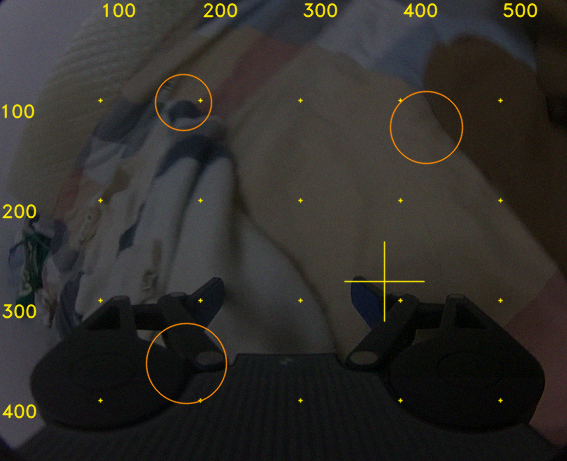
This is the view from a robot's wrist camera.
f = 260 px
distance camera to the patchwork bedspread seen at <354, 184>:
19.5 cm
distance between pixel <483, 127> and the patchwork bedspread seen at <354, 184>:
10.6 cm
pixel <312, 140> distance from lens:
24.0 cm
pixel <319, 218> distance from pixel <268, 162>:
8.9 cm
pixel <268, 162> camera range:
25.8 cm
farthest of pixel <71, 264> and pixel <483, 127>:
pixel <71, 264>
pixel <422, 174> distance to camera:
16.1 cm
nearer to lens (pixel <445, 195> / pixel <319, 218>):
pixel <445, 195>
